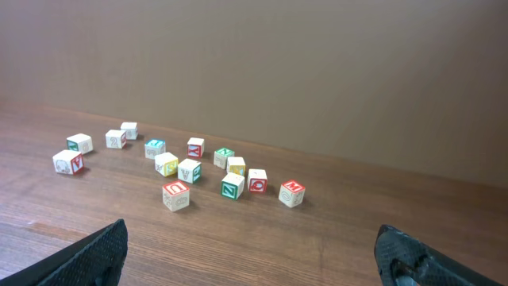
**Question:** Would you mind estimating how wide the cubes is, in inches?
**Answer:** Roughly 1.5 in.

